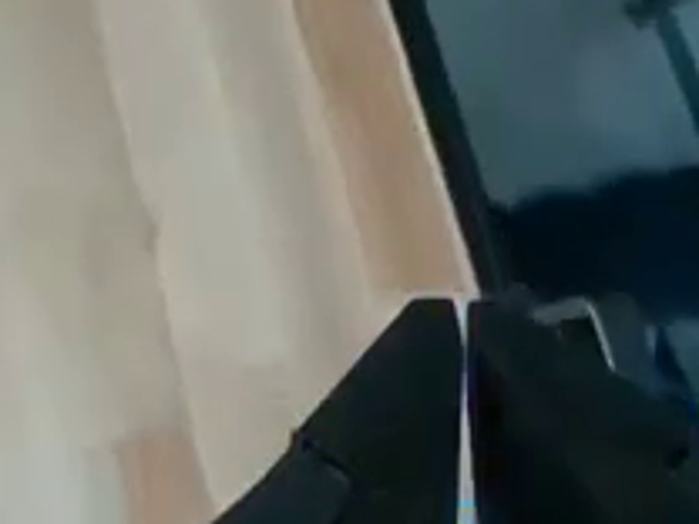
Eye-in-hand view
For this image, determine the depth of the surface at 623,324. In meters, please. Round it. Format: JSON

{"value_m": 0.41}

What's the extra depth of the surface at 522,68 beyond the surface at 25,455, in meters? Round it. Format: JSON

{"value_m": 1.44}

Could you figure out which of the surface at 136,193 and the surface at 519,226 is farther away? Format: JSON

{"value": "surface at 519,226"}

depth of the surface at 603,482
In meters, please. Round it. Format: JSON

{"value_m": 0.07}

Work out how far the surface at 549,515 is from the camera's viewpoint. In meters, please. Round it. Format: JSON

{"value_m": 0.07}

